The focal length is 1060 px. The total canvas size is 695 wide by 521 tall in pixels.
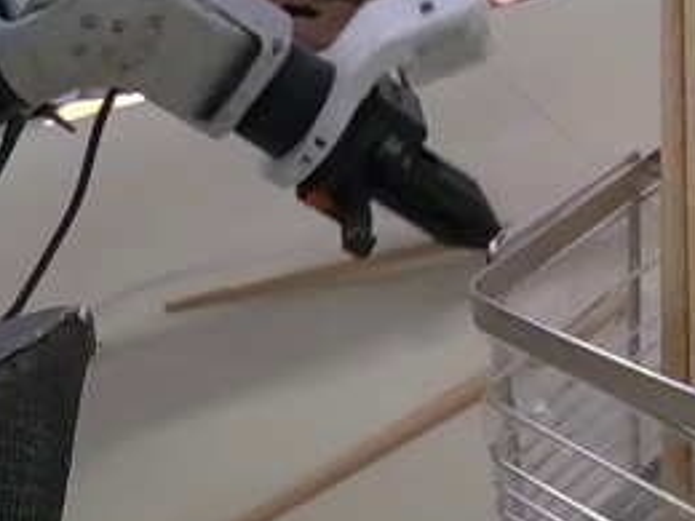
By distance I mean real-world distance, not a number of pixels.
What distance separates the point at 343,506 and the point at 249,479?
0.135 feet

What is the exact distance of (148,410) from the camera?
44.8 centimetres

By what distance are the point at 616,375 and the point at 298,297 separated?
0.945ft

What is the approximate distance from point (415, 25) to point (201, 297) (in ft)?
0.544

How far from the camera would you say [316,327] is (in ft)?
1.575

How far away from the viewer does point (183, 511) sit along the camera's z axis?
1.298 ft

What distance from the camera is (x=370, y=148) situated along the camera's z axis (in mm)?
455

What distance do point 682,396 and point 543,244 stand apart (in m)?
0.051

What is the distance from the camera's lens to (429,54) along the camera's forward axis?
45.1 cm

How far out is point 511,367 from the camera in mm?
260

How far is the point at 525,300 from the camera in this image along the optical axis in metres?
0.259

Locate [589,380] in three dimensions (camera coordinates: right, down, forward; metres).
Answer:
(0.052, 0.026, 0.231)

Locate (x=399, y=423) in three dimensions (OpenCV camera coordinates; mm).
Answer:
(20, 65, 420)

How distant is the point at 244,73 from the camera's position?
42.8 centimetres

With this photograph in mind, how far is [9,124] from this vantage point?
42.6 cm

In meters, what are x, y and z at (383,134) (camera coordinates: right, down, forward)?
(0.015, -0.053, 0.455)

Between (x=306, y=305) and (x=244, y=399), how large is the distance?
67 mm
